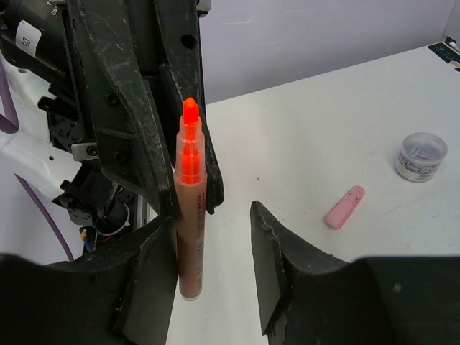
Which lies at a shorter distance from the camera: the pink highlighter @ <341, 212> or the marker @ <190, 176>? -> marker
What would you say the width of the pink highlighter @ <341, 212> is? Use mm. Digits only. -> 25
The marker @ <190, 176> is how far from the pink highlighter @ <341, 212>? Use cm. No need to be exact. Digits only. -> 39
